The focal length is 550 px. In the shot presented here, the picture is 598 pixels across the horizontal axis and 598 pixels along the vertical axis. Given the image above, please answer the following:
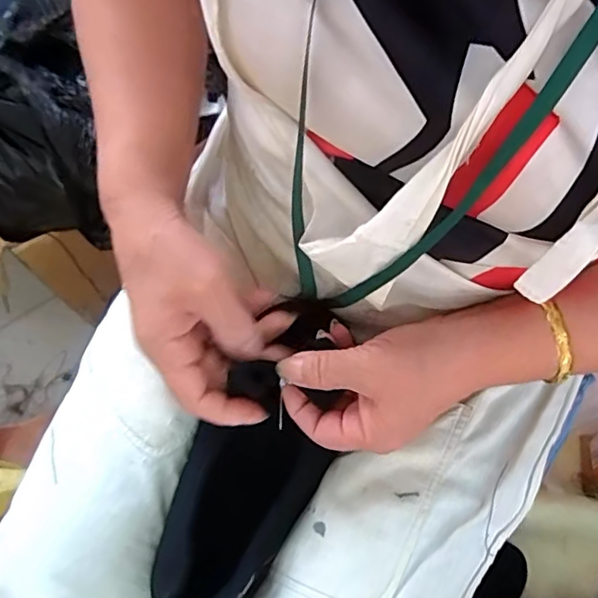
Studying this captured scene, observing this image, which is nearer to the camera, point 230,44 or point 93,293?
point 230,44

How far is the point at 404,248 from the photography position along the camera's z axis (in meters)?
0.258

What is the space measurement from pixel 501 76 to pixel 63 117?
50.2 cm

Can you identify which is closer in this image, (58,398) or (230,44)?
(230,44)

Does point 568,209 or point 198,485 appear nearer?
point 568,209

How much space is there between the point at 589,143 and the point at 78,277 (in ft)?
2.046

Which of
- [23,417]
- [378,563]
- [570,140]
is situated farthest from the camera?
[23,417]

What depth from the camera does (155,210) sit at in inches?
12.64

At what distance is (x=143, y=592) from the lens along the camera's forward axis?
13.83 inches

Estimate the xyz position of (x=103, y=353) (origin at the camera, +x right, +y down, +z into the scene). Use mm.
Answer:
(-140, 42, 409)

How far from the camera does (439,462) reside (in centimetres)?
34.1

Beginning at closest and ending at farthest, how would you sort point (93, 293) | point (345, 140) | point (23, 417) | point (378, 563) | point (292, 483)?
1. point (345, 140)
2. point (378, 563)
3. point (292, 483)
4. point (93, 293)
5. point (23, 417)

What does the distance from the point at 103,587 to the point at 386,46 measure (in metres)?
0.335

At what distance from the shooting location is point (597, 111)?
18.1 centimetres

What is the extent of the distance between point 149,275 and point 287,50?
13.7cm

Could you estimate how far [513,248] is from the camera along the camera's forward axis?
0.880ft

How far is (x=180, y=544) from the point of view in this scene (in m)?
0.330

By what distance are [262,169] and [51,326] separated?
27.11 inches

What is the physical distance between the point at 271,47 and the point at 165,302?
0.460ft

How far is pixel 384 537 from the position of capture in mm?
321

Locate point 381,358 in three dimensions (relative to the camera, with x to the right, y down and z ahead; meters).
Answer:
(0.047, 0.034, 0.304)

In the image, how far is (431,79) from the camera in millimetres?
215

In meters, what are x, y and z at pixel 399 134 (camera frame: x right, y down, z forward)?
(0.044, -0.068, 0.239)
